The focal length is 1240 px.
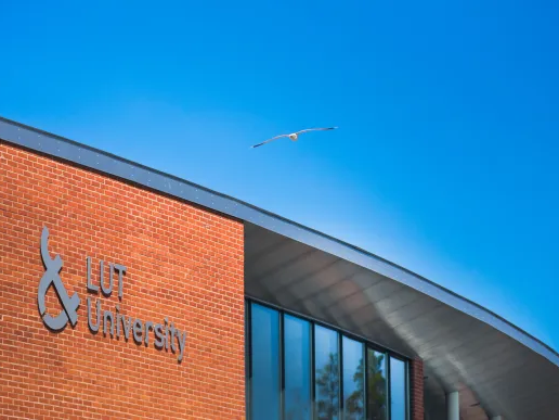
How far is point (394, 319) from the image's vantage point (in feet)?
89.1

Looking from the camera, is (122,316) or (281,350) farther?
(281,350)

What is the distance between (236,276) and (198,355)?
1.73 metres

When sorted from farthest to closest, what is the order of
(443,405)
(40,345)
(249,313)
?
(443,405)
(249,313)
(40,345)

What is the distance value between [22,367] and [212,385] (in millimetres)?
4128

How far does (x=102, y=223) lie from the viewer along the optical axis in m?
19.5

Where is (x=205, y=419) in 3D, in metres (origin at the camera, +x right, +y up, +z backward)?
(-1.23, -3.48, -20.67)

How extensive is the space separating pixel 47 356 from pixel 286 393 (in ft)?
24.6

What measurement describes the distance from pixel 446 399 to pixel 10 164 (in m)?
17.6

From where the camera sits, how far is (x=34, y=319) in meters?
18.1

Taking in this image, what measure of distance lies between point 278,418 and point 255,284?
2682mm

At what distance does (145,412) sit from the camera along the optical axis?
773 inches

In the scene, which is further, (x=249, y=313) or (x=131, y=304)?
(x=249, y=313)

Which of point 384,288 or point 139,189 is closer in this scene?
point 139,189

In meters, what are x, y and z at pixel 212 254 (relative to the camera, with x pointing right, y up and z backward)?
(-1.15, -0.76, -21.36)

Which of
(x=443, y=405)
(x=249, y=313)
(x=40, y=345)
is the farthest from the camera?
(x=443, y=405)

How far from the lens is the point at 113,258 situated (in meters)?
19.6

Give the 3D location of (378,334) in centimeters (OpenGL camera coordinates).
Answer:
(223, -281, -2798)

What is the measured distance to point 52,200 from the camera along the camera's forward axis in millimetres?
18753

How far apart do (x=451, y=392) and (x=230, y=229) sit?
12.8 m

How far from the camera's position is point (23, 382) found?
58.5ft

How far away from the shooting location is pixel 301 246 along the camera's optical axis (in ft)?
75.2

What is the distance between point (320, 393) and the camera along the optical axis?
2576cm
